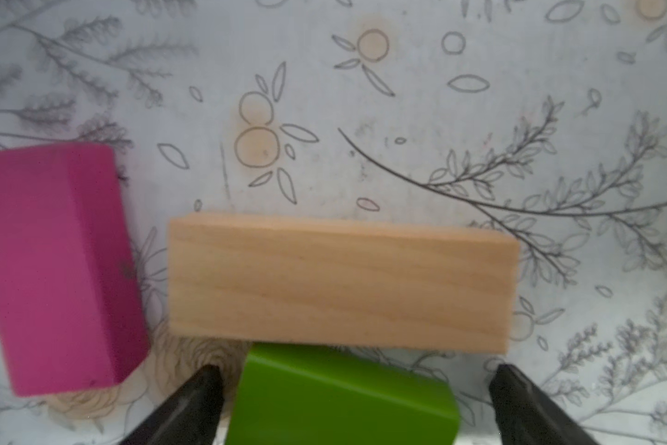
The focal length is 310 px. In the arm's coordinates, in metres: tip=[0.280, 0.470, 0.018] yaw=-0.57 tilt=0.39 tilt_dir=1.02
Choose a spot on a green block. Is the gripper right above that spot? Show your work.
Green block: at (341, 412)
Going straight down, the gripper lands at: (359, 382)
Error right in the picture ≈ -0.006 m
Error up in the picture ≈ 0.001 m
Picture right, in the arm's axes = (cos(yaw), sin(yaw)) = (cos(-0.57), sin(-0.57)) = (0.842, -0.540)
Picture up, in the arm's axes = (-sin(yaw), cos(yaw)) = (0.540, 0.842)
Move = error right × picture right + error up × picture up = -0.006 × (0.842, -0.540) + 0.001 × (0.540, 0.842) = (-0.005, 0.004) m
Target = tip + move = (0.280, 0.470) + (-0.005, 0.004) = (0.275, 0.474) m
Length of the move = √((-0.005)² + 0.004²) = 0.006 m
Lined up (within 0.02 m)? 0.006 < 0.02, so yes
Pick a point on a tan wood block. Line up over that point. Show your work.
Tan wood block: at (341, 282)
Going straight down, the gripper lands at: (359, 382)
Error right in the picture ≈ -0.006 m
Error up in the picture ≈ 0.033 m
Picture right, in the arm's axes = (cos(yaw), sin(yaw)) = (cos(-0.57), sin(-0.57)) = (0.842, -0.540)
Picture up, in the arm's axes = (-sin(yaw), cos(yaw)) = (0.540, 0.842)
Move = error right × picture right + error up × picture up = -0.006 × (0.842, -0.540) + 0.033 × (0.540, 0.842) = (0.013, 0.031) m
Target = tip + move = (0.280, 0.470) + (0.013, 0.031) = (0.293, 0.501) m
Length of the move = √(0.013² + 0.031²) = 0.034 m
Lined up to begin with (within 0.02 m)? 0.034 ≥ 0.02, so no
